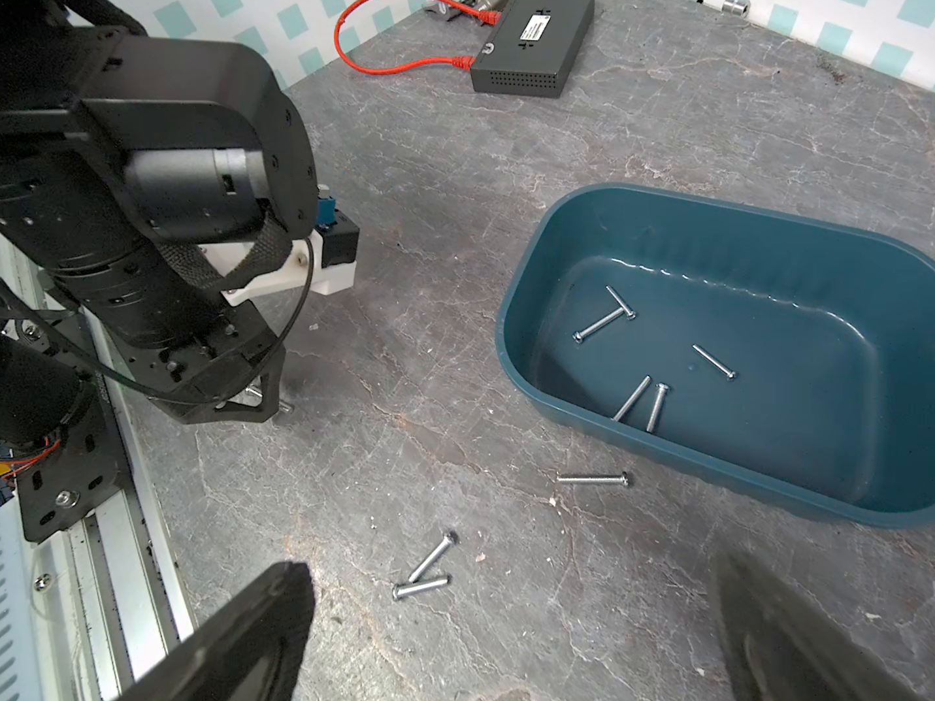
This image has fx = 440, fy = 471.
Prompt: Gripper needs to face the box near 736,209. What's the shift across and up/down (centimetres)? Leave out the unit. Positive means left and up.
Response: (-14.8, 3.2)

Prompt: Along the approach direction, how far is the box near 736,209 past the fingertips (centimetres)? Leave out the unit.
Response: 23.8

